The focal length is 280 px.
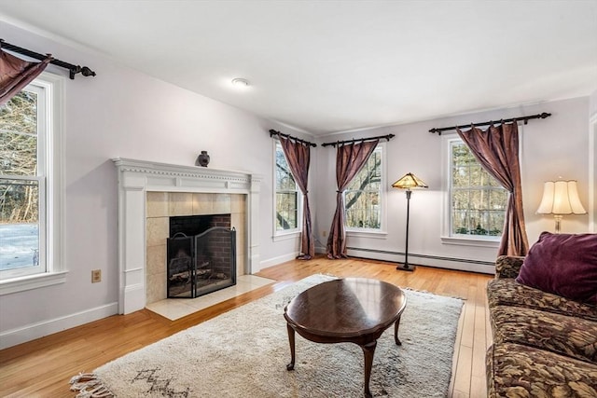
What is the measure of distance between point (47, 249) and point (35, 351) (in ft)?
2.58

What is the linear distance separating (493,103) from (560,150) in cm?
102

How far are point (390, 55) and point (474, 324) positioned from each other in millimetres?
2560

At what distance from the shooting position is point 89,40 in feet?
7.84

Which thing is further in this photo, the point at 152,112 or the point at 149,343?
the point at 152,112

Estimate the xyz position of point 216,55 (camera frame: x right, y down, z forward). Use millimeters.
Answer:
(-760, -1337, 2621)

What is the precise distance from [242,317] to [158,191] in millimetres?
1600

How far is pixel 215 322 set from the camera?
2502 mm

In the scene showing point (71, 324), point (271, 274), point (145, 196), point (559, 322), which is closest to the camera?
point (559, 322)

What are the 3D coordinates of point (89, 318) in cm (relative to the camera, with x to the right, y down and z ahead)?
(-189, 107, 254)

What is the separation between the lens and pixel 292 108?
412cm

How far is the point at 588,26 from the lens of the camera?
84.7 inches

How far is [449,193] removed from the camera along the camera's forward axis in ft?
14.8

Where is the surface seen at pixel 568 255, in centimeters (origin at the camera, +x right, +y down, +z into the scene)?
(185, 39, 193)

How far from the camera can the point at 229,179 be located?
3807mm

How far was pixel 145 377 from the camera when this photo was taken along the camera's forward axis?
1722mm

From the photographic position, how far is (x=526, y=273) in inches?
83.7

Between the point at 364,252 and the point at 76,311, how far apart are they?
4242mm

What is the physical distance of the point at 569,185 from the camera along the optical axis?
3383mm

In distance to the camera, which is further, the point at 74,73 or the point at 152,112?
the point at 152,112

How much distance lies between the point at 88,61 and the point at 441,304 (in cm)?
415

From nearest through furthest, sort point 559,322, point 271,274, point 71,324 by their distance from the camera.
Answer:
point 559,322 < point 71,324 < point 271,274

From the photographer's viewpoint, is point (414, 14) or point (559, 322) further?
point (414, 14)
